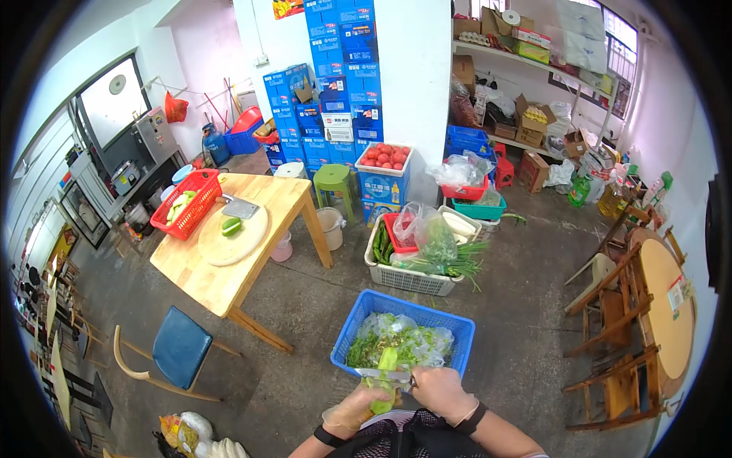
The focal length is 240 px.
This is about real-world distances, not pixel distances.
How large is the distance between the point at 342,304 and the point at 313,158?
3.416 feet

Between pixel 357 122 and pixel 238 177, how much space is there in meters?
0.782

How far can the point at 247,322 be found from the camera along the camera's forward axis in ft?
2.561

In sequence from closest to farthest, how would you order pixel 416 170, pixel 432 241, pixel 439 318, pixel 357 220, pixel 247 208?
1. pixel 247 208
2. pixel 439 318
3. pixel 432 241
4. pixel 416 170
5. pixel 357 220

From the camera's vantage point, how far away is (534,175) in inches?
70.24

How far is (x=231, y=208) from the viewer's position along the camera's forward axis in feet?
2.903

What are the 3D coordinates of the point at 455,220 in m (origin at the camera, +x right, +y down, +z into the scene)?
(0.537, -0.053, 1.344)

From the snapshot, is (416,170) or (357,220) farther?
(357,220)

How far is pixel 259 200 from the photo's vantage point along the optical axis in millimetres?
973

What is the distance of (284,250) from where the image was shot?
1449mm

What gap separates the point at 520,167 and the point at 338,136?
5.755 feet

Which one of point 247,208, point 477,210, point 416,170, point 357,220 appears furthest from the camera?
point 357,220

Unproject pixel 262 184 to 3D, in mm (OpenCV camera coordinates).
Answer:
(-505, -217, 1055)

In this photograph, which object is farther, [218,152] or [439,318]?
[218,152]

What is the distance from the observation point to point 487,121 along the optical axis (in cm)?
191.1

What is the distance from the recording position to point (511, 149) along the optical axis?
2026 mm

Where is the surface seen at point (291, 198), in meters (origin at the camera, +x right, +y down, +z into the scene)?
(-0.328, -0.134, 0.991)

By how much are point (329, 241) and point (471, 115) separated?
1691mm

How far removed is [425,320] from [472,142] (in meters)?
1.209

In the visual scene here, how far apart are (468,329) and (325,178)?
1208 mm

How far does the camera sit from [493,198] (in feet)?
4.424

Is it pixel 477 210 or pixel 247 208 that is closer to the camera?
pixel 247 208

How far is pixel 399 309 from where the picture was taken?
1.114m
